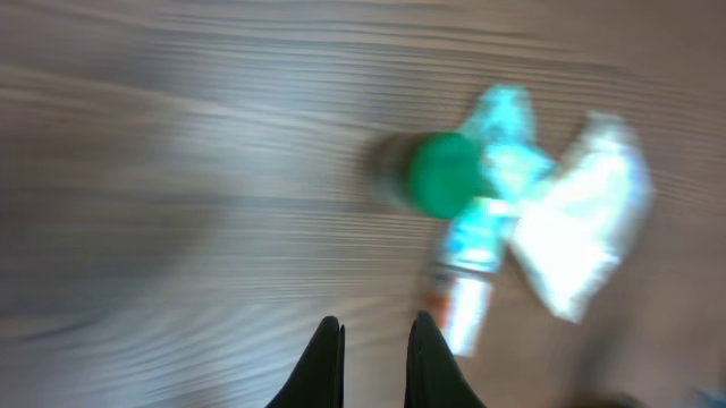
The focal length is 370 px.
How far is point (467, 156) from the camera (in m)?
0.273
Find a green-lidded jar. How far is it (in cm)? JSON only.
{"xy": [427, 164], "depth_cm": 26.0}
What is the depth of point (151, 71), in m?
0.251
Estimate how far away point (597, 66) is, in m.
0.437
